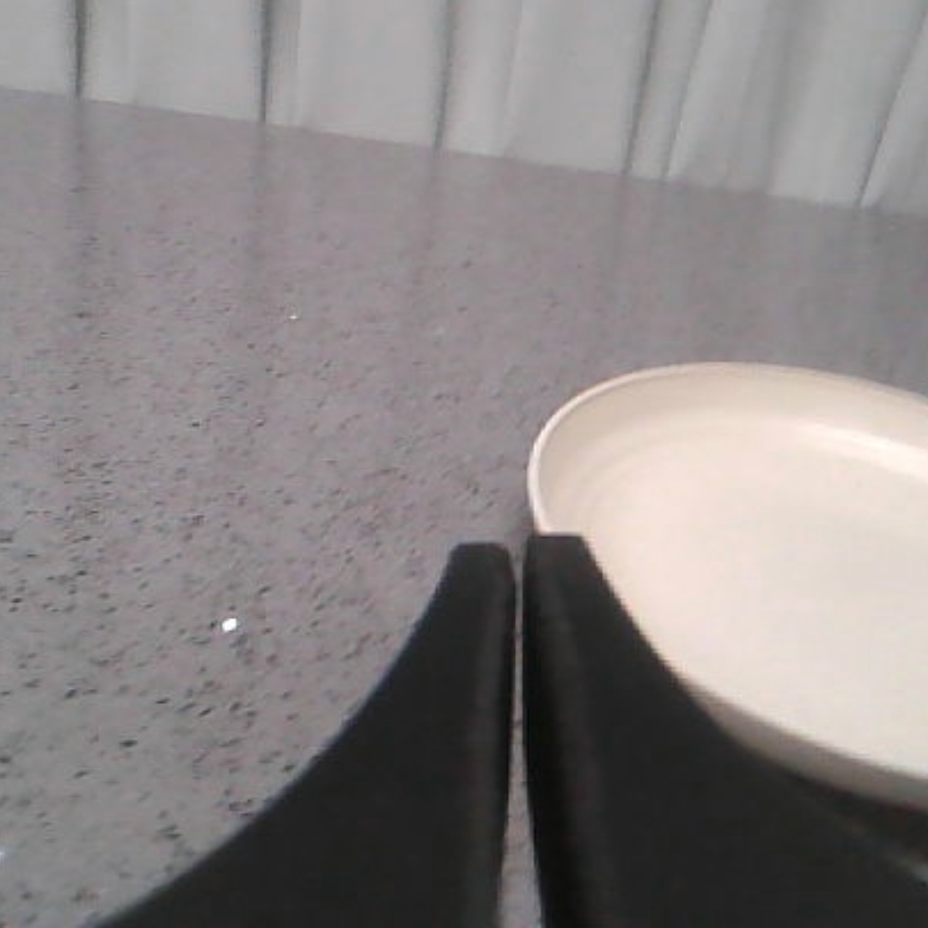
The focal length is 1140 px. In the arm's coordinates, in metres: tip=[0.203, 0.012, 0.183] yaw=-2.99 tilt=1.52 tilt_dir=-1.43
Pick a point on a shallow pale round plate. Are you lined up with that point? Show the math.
Shallow pale round plate: at (910, 601)
Spot straight below the gripper: below the picture
Offset right in the picture ~ 0.130 m
Offset up in the picture ~ 0.170 m
Picture right, in the arm's axes = (cos(yaw), sin(yaw)) = (cos(-2.99), sin(-2.99)) = (-0.989, -0.151)
Picture up, in the arm's axes = (-sin(yaw), cos(yaw)) = (0.151, -0.989)
Move = offset right * picture right + offset up * picture up = 0.130 * (-0.989, -0.151) + 0.170 * (0.151, -0.989) = (-0.103, -0.188) m
Goal = tip + move = (0.203, 0.012) + (-0.103, -0.188) = (0.100, -0.176) m
Distance to move = sqrt((-0.103)**2 + (-0.188)**2) = 0.214 m
Lined up (within 0.02 m)? 0.214 >= 0.02, so no
